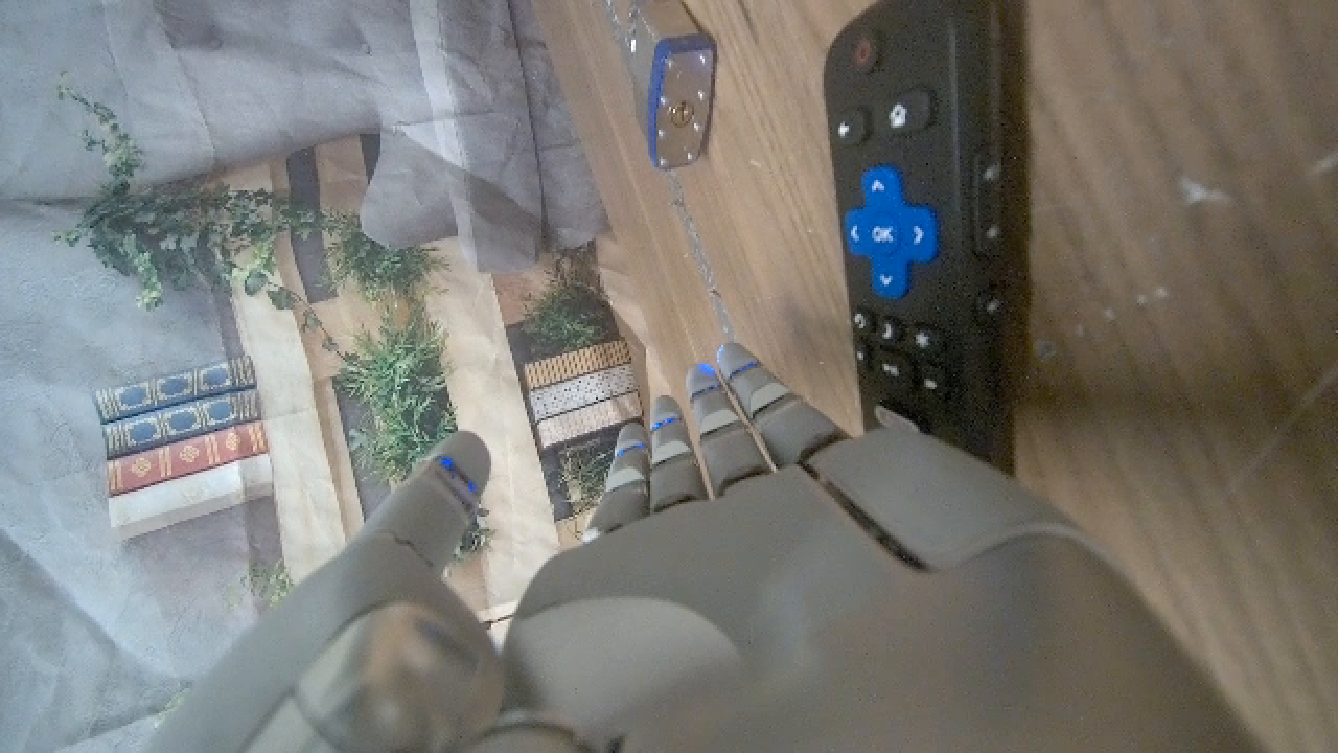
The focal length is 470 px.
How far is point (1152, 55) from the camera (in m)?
0.074
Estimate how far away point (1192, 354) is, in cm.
8.1
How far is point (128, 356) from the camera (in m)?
0.472
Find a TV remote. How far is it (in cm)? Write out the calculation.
Pixel: (931, 260)
Opposite edges: (843, 244), (1003, 230)
Size in the image = sqrt((1003 - 843)**2 + (244 - 230)**2) = 161 px
Physical size ~ 3.7 cm
Depth = focal length * physical size / size in the image = 470 * 3.7 / 161 = 10.8 cm
